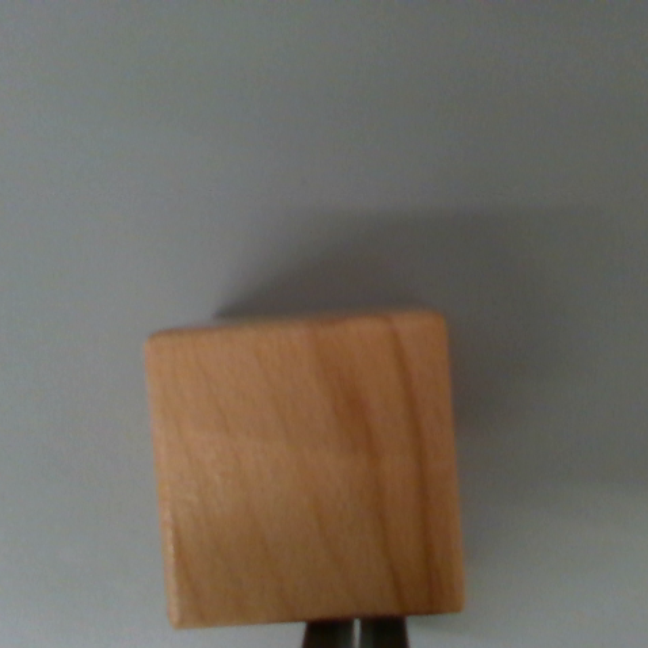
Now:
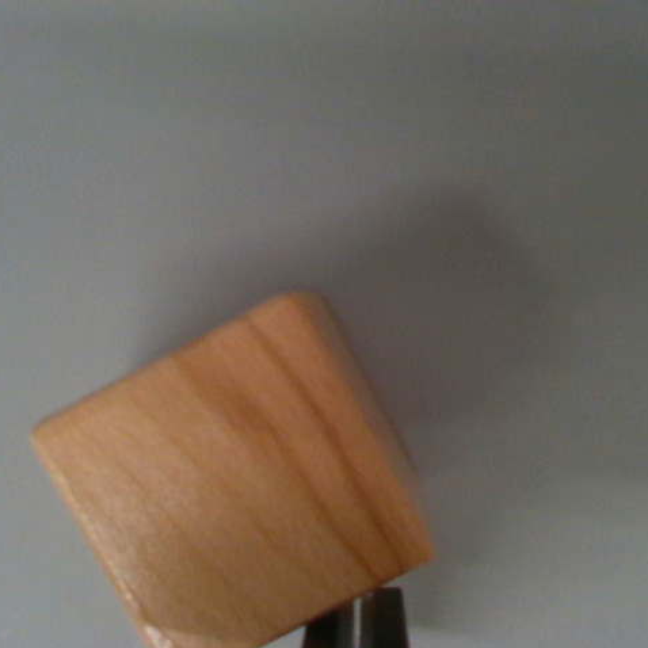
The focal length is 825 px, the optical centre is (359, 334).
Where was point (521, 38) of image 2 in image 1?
out of view
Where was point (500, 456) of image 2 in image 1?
[516, 169]
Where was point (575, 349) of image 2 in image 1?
[592, 56]
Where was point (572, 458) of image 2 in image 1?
[589, 171]
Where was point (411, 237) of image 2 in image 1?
out of view
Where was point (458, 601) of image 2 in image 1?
[473, 319]
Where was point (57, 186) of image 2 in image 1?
out of view
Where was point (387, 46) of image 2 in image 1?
out of view
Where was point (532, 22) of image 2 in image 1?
out of view
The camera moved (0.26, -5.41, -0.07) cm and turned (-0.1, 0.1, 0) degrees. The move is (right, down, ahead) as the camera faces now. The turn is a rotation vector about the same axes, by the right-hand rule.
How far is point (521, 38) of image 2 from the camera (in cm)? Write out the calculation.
Match in image 1: out of view, so can't triangulate
Depth ≈ 14.9 cm
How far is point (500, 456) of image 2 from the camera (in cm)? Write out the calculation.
Match in image 1: (516, 169)
Lens distortion: small
Without the rotation = (516, 169) rotated by (0.1, -0.1, 0) degrees = (515, 168)
Disparity in y = 168 − 456 = -288 px
Pixels from centre = 168 − 334 = -166 px
Depth = (focal length × move down − pixels from centre × move ahead) / disparity = (825 × (-5.41) − (-166) × (-0.07)) / (-288) = (-4463.25 − 11.62) / (-288) = -4474.87 / (-288) = 15.5 cm
